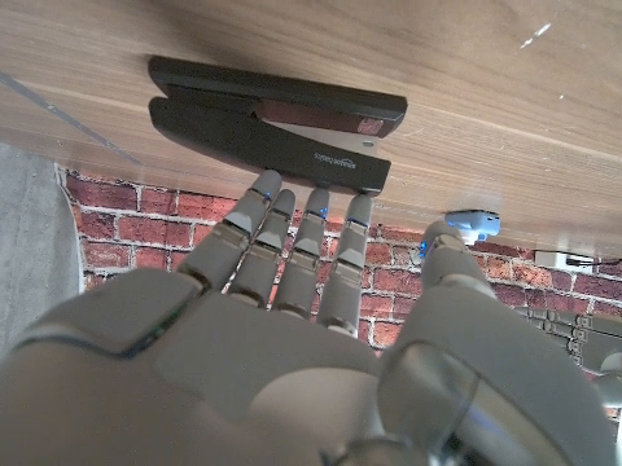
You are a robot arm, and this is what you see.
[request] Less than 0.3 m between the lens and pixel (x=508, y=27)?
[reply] yes
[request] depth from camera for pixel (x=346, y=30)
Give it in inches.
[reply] Close to 5.2 in.
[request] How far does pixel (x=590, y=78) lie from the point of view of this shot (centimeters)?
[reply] Depth: 13.9 cm.
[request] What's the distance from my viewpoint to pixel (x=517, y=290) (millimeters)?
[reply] I'd say 896 mm.
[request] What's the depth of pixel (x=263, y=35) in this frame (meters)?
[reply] I'd estimate 0.145 m.
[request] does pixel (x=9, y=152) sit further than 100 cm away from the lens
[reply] no
